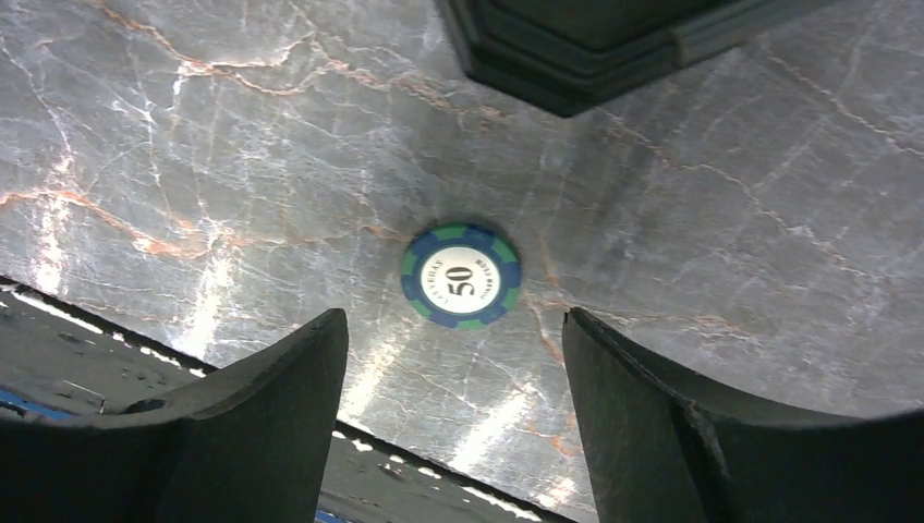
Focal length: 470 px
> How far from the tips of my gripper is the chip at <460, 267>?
1.6 cm
